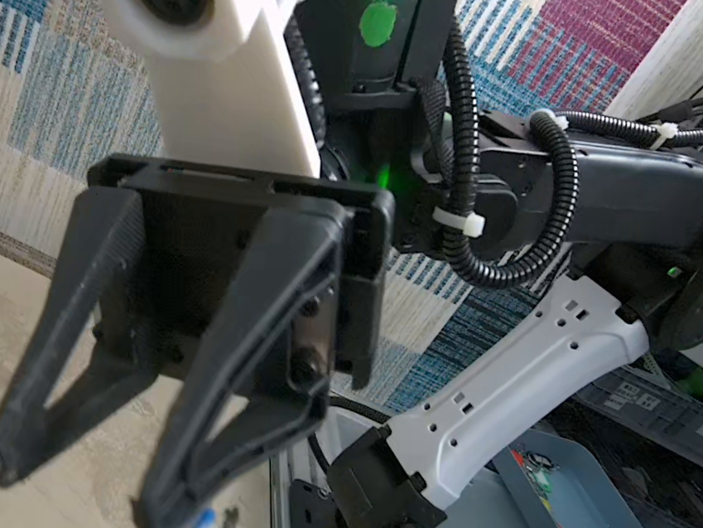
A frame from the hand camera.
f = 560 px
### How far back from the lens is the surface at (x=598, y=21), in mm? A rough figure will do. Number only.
673

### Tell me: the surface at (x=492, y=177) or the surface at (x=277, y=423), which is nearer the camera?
surface at (x=277, y=423)

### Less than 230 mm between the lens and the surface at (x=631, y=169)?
no

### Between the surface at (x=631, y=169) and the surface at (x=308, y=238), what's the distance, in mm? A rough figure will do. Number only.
268

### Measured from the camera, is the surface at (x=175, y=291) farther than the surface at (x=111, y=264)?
yes

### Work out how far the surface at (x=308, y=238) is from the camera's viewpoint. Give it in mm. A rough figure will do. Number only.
148

